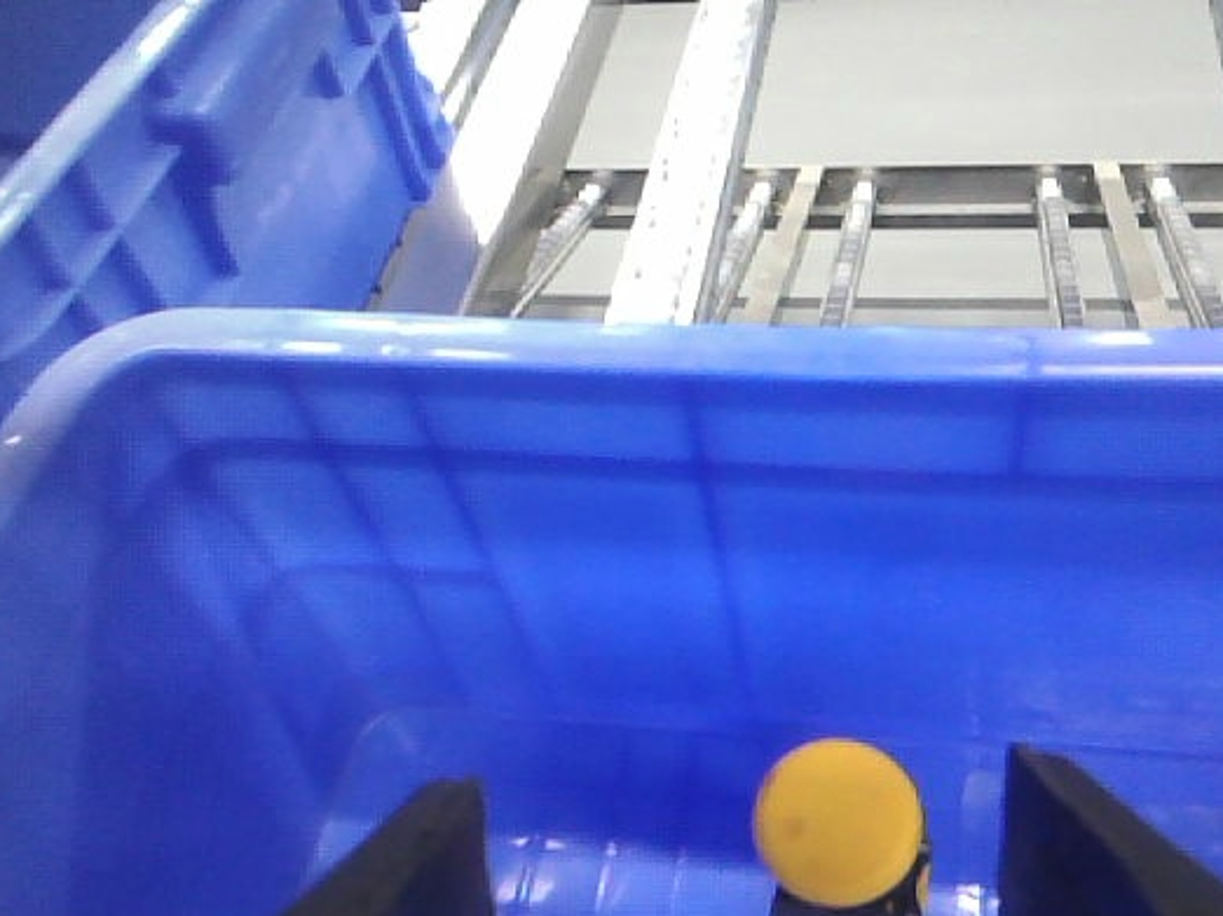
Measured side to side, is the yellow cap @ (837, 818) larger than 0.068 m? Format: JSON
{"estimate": false}
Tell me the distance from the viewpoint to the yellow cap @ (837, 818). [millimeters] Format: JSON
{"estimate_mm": 263}
